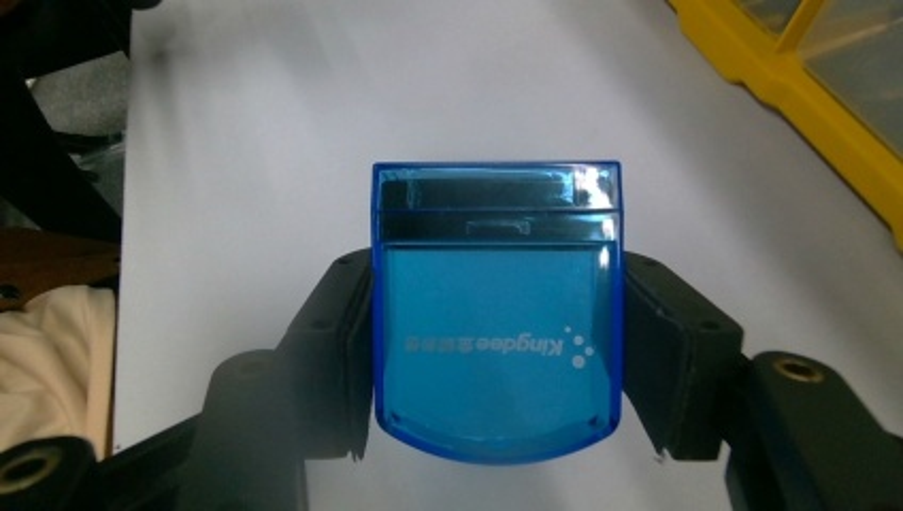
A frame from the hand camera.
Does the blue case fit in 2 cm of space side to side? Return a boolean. False
